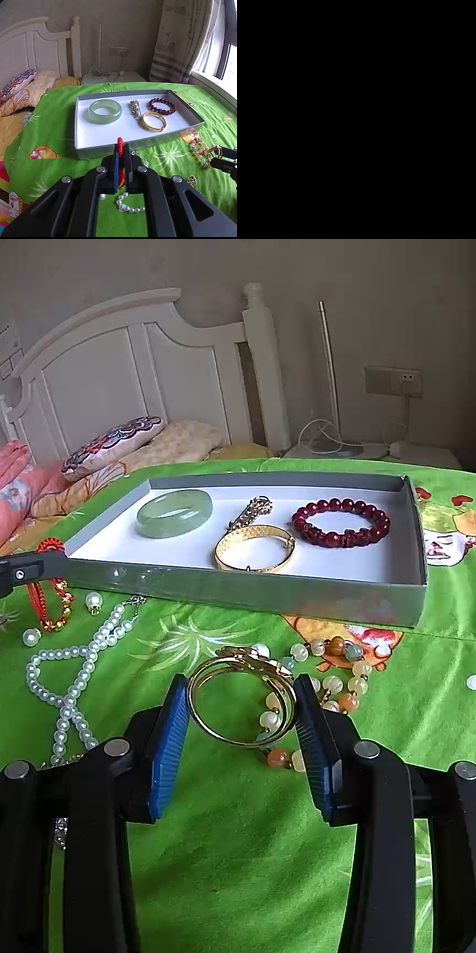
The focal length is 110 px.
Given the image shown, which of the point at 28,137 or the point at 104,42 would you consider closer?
the point at 28,137

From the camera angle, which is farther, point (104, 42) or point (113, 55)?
point (113, 55)

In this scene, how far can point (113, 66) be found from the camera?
997 millimetres

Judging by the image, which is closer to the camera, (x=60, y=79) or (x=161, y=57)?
(x=161, y=57)

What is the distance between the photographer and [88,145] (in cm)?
19.7

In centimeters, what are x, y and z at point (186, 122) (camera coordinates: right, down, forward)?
(18.3, 0.9, 26.1)

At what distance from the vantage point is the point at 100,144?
0.20m

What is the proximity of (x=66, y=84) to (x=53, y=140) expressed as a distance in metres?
0.69

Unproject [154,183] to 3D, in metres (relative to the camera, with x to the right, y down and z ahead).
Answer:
(0.022, 0.041, 0.060)

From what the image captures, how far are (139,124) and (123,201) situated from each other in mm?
163

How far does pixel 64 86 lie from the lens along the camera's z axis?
29.31 inches

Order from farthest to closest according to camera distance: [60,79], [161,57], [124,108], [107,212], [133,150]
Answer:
[60,79] > [161,57] > [124,108] > [133,150] > [107,212]

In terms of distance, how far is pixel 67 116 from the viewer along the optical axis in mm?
257

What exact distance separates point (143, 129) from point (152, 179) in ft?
0.58

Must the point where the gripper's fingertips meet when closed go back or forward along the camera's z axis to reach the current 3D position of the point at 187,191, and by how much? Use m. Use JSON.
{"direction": "back", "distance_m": 0.080}

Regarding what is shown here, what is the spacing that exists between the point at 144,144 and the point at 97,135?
0.302 ft

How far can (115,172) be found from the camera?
8.0 cm

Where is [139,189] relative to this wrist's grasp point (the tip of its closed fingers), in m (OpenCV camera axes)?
(0.010, 0.011, -0.067)

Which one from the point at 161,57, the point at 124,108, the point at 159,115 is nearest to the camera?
the point at 159,115

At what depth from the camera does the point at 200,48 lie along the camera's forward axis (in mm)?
430

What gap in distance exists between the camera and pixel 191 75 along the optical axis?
0.60m

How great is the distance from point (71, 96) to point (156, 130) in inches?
10.91

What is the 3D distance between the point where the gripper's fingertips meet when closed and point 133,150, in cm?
7.0

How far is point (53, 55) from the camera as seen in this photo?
745 mm

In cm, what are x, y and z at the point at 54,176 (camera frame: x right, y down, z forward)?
(-10.5, 9.3, 14.4)

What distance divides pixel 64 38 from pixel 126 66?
2.128 ft

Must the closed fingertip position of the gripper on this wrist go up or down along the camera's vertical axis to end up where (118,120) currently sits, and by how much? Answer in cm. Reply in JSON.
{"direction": "up", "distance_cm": 3.3}
